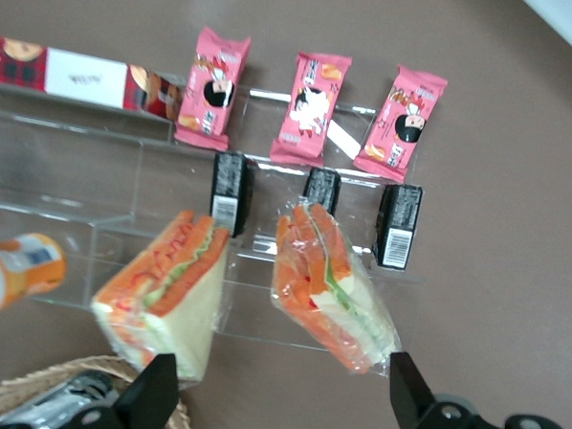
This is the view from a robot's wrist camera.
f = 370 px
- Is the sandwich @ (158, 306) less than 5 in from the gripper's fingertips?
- yep
